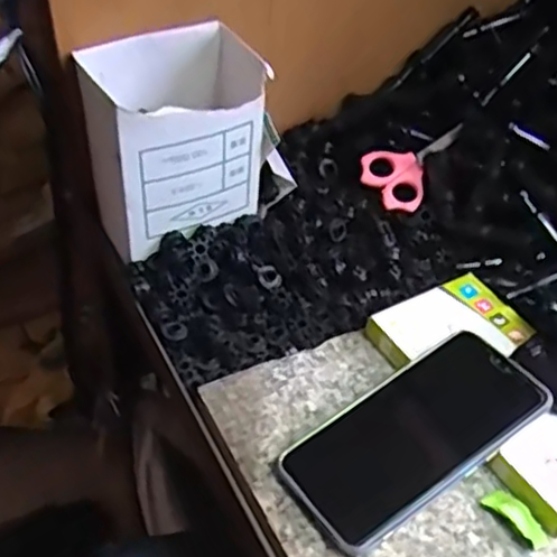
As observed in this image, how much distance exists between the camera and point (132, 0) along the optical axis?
529 millimetres

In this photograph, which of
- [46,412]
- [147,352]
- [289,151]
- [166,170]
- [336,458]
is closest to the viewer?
[336,458]

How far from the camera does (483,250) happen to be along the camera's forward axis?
1.882ft

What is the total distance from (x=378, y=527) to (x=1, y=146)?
0.791 metres

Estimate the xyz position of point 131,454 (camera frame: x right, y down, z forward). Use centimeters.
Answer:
(-18.4, 22.1, 88.1)

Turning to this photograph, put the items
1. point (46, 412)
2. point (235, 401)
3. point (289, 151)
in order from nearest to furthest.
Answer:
point (235, 401)
point (289, 151)
point (46, 412)

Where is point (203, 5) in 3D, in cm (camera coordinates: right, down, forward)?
(-5.9, -21.3, 56.9)

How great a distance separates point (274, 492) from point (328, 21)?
423 millimetres

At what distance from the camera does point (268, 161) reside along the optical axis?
22.79 inches

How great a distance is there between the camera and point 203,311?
1.755ft

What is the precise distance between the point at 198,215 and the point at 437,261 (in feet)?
0.637

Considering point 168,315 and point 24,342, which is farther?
point 24,342

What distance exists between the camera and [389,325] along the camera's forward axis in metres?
0.501

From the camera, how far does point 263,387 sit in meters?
0.480

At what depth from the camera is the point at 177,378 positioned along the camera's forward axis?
50.2cm

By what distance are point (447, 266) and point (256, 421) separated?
8.56 inches

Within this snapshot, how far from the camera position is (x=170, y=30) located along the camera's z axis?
548mm

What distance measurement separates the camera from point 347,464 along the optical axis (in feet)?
1.366

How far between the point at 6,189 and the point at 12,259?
132mm

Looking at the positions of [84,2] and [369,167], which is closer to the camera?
[84,2]

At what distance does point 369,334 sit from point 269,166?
165 millimetres

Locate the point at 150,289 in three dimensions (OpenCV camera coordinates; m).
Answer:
(-0.097, 0.009, 0.542)

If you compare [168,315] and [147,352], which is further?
[147,352]
